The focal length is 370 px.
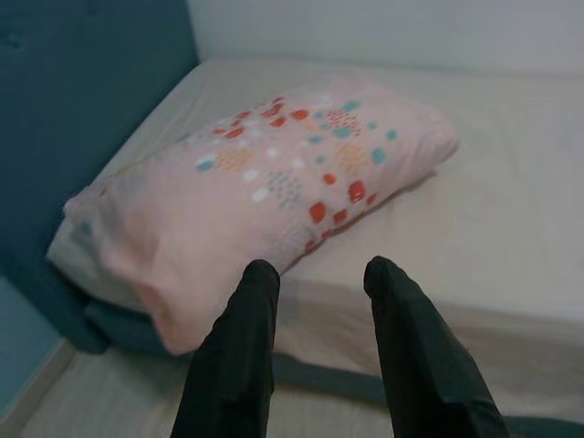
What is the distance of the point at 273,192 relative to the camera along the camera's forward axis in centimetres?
50.6

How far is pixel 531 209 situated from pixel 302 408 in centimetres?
63.1

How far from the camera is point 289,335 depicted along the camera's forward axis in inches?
24.73

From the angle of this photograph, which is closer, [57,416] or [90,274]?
[90,274]

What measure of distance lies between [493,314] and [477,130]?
49.1 centimetres

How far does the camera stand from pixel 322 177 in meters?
0.540

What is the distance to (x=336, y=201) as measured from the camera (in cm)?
54.4

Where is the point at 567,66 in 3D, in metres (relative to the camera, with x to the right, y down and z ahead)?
(0.743, -0.421, 1.016)

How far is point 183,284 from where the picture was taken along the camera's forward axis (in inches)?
17.97

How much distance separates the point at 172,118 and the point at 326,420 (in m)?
0.789

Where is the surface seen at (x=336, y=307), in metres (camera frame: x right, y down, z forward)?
(0.059, 0.136, 0.563)

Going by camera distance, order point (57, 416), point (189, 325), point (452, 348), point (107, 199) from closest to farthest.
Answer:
point (452, 348), point (189, 325), point (107, 199), point (57, 416)

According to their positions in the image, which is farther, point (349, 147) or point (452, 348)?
point (349, 147)

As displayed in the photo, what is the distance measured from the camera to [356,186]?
56.2cm

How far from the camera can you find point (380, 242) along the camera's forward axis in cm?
60.7

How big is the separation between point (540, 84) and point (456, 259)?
737 mm

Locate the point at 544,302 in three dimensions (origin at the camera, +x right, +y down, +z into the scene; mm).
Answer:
(352, 120, 525)

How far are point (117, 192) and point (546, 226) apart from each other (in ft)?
2.292

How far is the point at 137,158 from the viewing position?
0.790m

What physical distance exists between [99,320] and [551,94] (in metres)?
1.233

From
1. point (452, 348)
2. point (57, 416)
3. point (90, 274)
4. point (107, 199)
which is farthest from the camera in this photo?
point (57, 416)

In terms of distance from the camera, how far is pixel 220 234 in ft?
1.541

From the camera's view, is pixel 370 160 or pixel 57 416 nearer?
pixel 370 160
